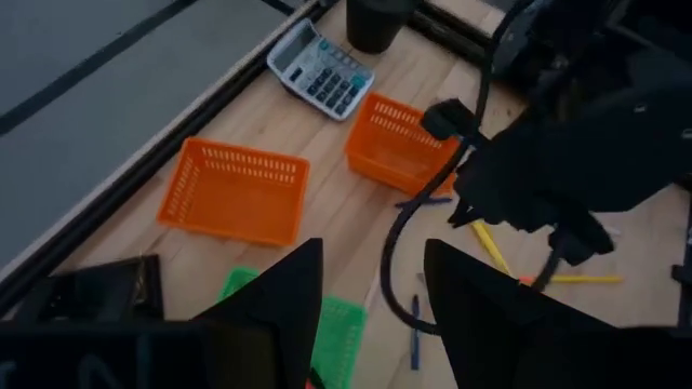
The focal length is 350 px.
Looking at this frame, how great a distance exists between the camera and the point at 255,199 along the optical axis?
462mm

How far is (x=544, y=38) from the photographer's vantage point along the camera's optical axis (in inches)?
21.99

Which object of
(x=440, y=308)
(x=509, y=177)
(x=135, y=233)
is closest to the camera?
(x=440, y=308)

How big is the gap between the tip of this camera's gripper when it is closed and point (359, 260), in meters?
0.352

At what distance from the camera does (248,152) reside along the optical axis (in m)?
0.430

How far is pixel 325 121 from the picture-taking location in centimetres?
53.6

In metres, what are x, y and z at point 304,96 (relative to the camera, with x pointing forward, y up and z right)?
(0.524, 0.151, -0.066)

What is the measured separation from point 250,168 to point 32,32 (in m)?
1.624

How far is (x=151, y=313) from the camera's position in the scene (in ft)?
1.229

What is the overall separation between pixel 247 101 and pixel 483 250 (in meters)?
0.410

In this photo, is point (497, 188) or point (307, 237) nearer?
point (497, 188)

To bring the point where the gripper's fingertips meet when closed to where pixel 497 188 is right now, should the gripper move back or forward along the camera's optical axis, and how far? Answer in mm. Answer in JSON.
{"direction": "forward", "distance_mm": 141}

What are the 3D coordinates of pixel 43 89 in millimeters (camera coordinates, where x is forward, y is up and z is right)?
(1312, 411, -1154)

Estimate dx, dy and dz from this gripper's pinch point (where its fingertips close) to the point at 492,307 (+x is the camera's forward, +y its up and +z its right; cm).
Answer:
(-4.2, -0.2, 1.8)

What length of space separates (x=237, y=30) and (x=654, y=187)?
178.7cm

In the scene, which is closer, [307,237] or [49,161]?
[307,237]

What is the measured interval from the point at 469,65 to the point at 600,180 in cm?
52.0

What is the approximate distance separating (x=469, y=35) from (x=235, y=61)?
46.98 inches

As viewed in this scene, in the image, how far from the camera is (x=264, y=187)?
1.544 ft

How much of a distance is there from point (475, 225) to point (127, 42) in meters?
1.644

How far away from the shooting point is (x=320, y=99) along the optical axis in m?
0.528

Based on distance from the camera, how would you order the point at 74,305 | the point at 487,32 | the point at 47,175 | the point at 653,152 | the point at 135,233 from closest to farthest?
the point at 653,152 → the point at 74,305 → the point at 135,233 → the point at 487,32 → the point at 47,175

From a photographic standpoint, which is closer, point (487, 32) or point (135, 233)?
point (135, 233)

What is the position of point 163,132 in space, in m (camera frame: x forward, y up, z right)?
(0.463, 0.087, -0.245)

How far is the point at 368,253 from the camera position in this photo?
18.18 inches

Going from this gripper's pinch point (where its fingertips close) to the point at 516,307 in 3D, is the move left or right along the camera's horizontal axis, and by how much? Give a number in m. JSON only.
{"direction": "right", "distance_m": 0.021}

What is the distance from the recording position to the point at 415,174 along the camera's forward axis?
1.712 feet
